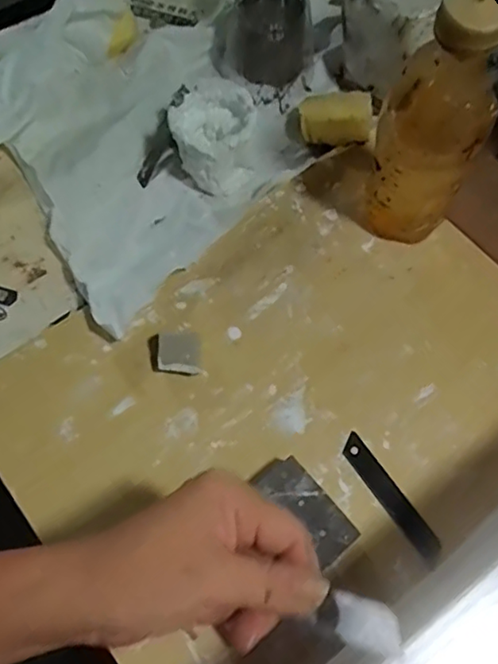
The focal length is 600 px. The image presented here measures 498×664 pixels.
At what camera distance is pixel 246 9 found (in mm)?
555

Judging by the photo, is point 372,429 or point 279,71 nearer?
point 372,429

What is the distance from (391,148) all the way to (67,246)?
27.0 centimetres

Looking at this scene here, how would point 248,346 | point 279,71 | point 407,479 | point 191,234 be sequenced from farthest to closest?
point 279,71, point 191,234, point 248,346, point 407,479

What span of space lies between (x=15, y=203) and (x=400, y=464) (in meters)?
0.39

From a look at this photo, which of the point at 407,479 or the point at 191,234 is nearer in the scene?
the point at 407,479

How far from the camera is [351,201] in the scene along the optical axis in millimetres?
533

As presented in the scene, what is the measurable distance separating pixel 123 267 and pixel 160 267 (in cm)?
3.7

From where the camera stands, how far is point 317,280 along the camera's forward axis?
1.615ft

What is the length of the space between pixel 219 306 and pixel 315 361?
0.09 metres

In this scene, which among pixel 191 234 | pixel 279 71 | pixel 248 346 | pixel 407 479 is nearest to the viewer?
pixel 407 479

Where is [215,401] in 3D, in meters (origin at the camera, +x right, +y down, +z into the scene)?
(-0.024, 0.051, 0.444)

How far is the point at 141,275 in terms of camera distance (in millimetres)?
500

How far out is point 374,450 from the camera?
1.400 feet

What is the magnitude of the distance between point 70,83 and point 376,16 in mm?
284

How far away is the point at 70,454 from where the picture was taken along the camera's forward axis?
0.42m

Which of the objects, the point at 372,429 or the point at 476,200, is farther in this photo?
the point at 476,200

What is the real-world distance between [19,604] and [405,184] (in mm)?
356

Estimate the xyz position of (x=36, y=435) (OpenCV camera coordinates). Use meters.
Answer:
(-0.149, 0.073, 0.430)

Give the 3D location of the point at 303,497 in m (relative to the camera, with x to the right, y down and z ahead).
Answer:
(0.036, 0.107, 0.388)

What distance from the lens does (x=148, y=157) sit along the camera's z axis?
1.841ft

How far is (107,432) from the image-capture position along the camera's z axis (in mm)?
432

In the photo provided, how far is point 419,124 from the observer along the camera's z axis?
38.8 centimetres
